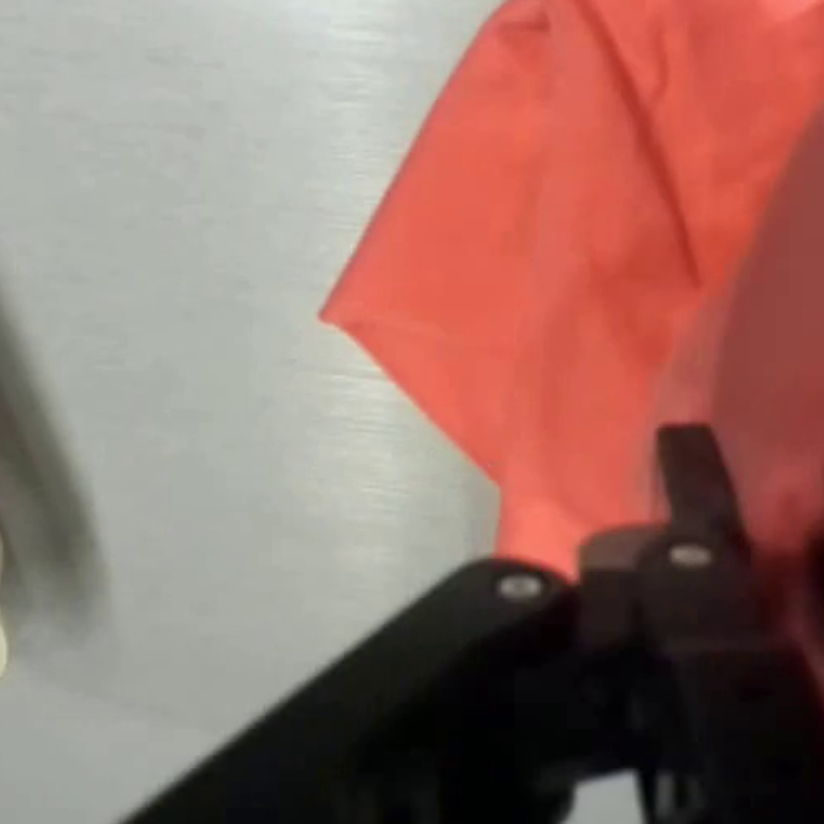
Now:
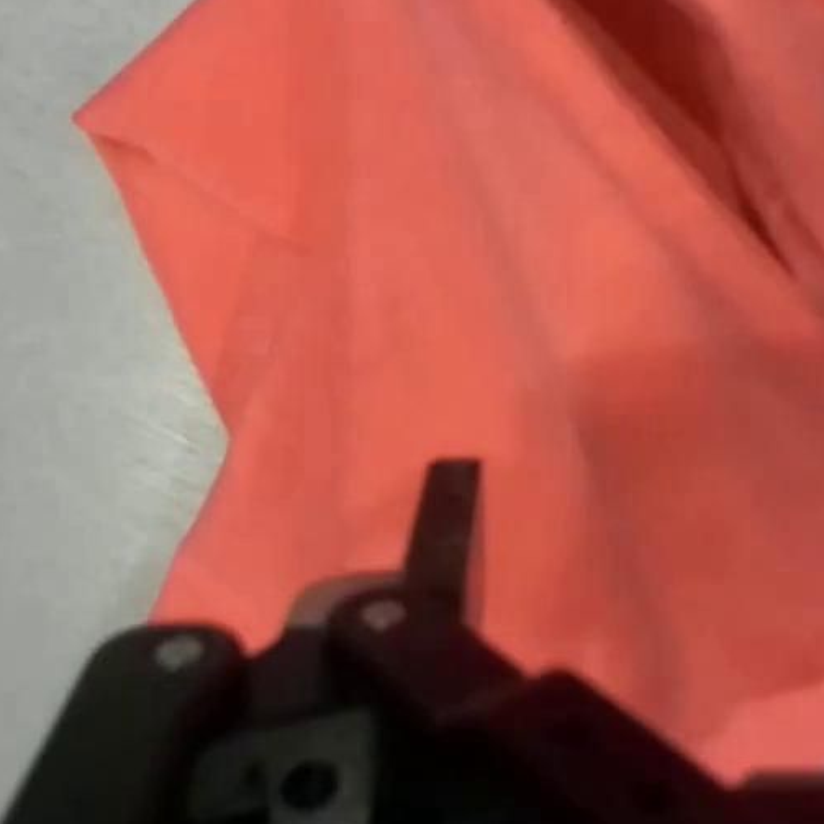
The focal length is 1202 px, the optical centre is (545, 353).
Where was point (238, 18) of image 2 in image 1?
[411, 217]
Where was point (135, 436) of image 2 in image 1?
[429, 505]
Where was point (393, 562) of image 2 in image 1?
[644, 532]
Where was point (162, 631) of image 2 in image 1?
on the gripper
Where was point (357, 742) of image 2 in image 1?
on the gripper
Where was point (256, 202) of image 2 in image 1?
[463, 328]
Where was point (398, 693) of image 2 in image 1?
on the gripper
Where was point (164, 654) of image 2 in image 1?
on the gripper
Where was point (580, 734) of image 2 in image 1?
on the gripper
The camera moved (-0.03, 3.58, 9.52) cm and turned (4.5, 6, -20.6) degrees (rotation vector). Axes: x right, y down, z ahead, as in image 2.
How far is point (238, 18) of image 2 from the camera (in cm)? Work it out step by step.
Match in image 1: (411, 217)
Lens distortion: small
With the camera's turn undone = (411, 217) rotated by (-4.5, -6, 20.6) degrees = (326, 248)
Disparity in y = 248 − 18 = 230 px
Pixels from centre = 248 − 353 = -105 px
Depth = (focal length × move down − pixels from centre × move ahead) / disparity = (1202 × 3.58 − (-105) × 9.52) / 230 = (4303.16 − (-999.6)) / 230 = 5302.76 / 230 = 23.1 cm
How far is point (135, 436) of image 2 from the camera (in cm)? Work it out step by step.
Match in image 1: (429, 505)
Lens distortion: small
With the camera's turn undone = (429, 505) rotated by (-4.5, -6, 20.6) degrees = (236, 529)
Disparity in x = 236 − 135 = 101 px
Pixels from centre = 236 − 545 = -309 px
Depth = (focal length × move right − pixels from centre × move ahead) / disparity = (1202 × (-0.03) − (-309) × 9.52) / 101 = (-36.06 − (-2941.68)) / 101 = 2905.62 / 101 = 28.8 cm
